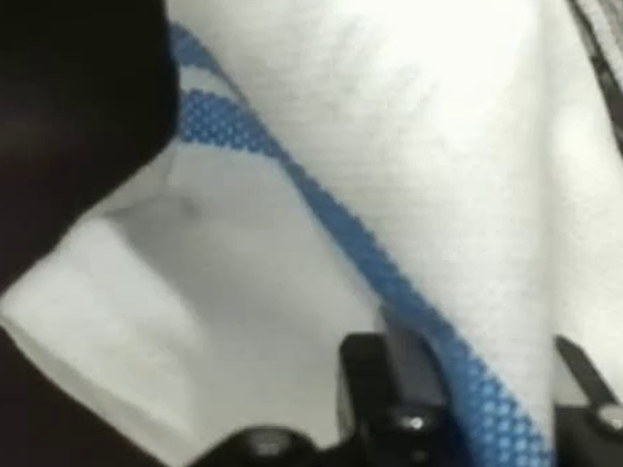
Is the spot at <66, 410> at a shallower depth than the spot at <539, 253>?
(a) Yes
(b) No
b
Looking at this photo, what's the depth of the spot at <535, 234>?
(a) 22.1 centimetres
(b) 14.6 centimetres
b
Camera-to-spot at <454, 90> range?
(a) 23.9 centimetres
(b) 67.6 centimetres
(c) 14.2 centimetres
(d) 40.2 centimetres
c
Give me the depth of the spot at <59, 8>.
(a) 42.8 centimetres
(b) 19.7 centimetres
b
Where along the depth axis is the spot at <409, 40>, counting from the camera?
(a) 39.3 centimetres
(b) 14.2 centimetres
(c) 23.6 centimetres
b
Is the gap between the camera and the spot at <460, 315> smaller than 24 centimetres?
(a) Yes
(b) No
a
What's the as-the-crow-flies distance from the spot at <454, 90> to the spot at <535, 234>?
(a) 5.3 centimetres
(b) 2.4 centimetres
(c) 11.5 centimetres
b
Judging from the image, how far is the spot at <66, 410> from the spot at <59, 8>?
(a) 5.7 centimetres
(b) 3.6 centimetres
(c) 9.1 centimetres
(d) 2.2 centimetres
c
